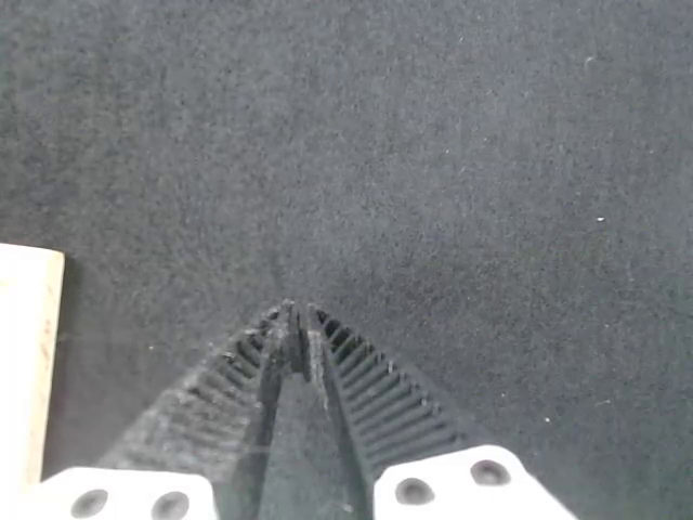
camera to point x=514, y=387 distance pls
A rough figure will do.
0.15 metres

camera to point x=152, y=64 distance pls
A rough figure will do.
0.14 metres

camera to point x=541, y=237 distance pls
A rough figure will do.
0.15 metres

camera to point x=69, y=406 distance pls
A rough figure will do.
0.14 metres

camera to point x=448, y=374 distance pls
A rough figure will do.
0.15 metres

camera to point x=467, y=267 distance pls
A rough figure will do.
0.15 metres

